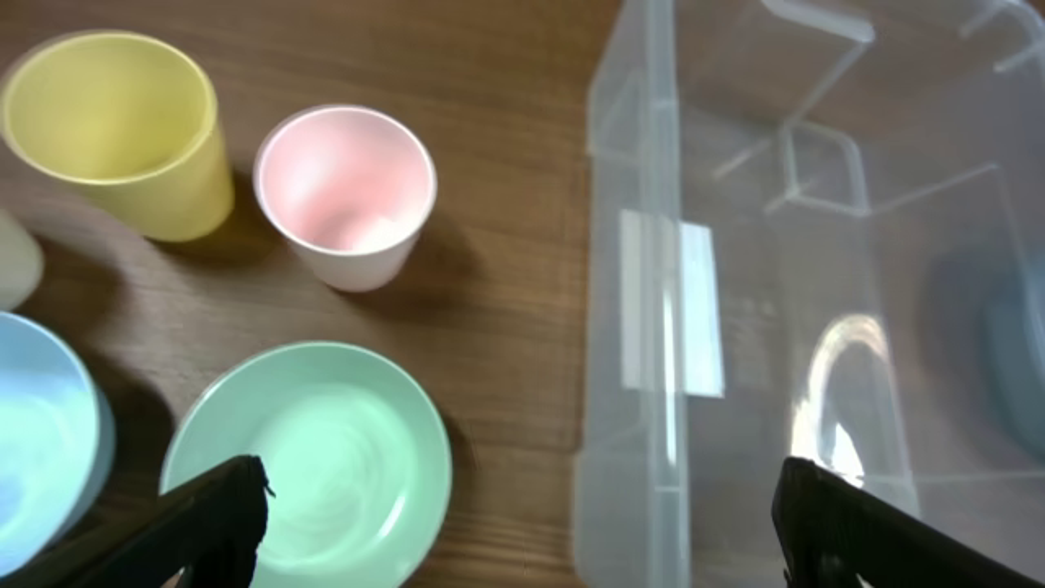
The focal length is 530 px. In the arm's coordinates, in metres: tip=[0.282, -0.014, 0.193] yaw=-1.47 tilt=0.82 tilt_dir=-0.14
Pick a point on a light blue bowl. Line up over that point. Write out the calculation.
Light blue bowl: at (56, 415)
Where the gripper would land: (431, 479)
Gap right in the image ≈ -0.176 m
Gap up in the image ≈ 0.026 m
Image right, in the arm's axes = (cos(yaw), sin(yaw)) = (cos(-1.47), sin(-1.47)) = (0.101, -0.995)
Image up, in the arm's axes = (-sin(yaw), cos(yaw)) = (0.995, 0.101)
Move = gap right * image right + gap up * image up = -0.176 * (0.101, -0.995) + 0.026 * (0.995, 0.101) = (0.008, 0.178) m
Target = tip + move = (0.282, -0.014) + (0.008, 0.178) = (0.290, 0.164) m
Length of the move = sqrt(0.008^2 + 0.178^2) = 0.178 m
Lined up to begin with (within 0.02 m)? 0.178 >= 0.02, so no
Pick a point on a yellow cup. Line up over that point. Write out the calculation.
Yellow cup: at (110, 124)
Where the gripper would land: (431, 479)
Gap right in the image ≈ -0.170 m
Gap up in the image ≈ 0.164 m
Image right, in the arm's axes = (cos(yaw), sin(yaw)) = (cos(-1.47), sin(-1.47)) = (0.101, -0.995)
Image up, in the arm's axes = (-sin(yaw), cos(yaw)) = (0.995, 0.101)
Move = gap right * image right + gap up * image up = -0.170 * (0.101, -0.995) + 0.164 * (0.995, 0.101) = (0.146, 0.186) m
Target = tip + move = (0.282, -0.014) + (0.146, 0.186) = (0.428, 0.172) m
Length of the move = sqrt(0.146^2 + 0.186^2) = 0.236 m
Lined up to begin with (within 0.02 m)? 0.236 >= 0.02, so no
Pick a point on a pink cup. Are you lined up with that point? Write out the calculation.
Pink cup: at (343, 169)
Where the gripper would land: (431, 479)
Gap right in the image ≈ -0.058 m
Gap up in the image ≈ 0.157 m
Image right, in the arm's axes = (cos(yaw), sin(yaw)) = (cos(-1.47), sin(-1.47)) = (0.101, -0.995)
Image up, in the arm's axes = (-sin(yaw), cos(yaw)) = (0.995, 0.101)
Move = gap right * image right + gap up * image up = -0.058 * (0.101, -0.995) + 0.157 * (0.995, 0.101) = (0.150, 0.074) m
Target = tip + move = (0.282, -0.014) + (0.150, 0.074) = (0.432, 0.060) m
Length of the move = sqrt(0.150^2 + 0.074^2) = 0.167 m
Lined up (within 0.02 m)? 0.167 >= 0.02, so no
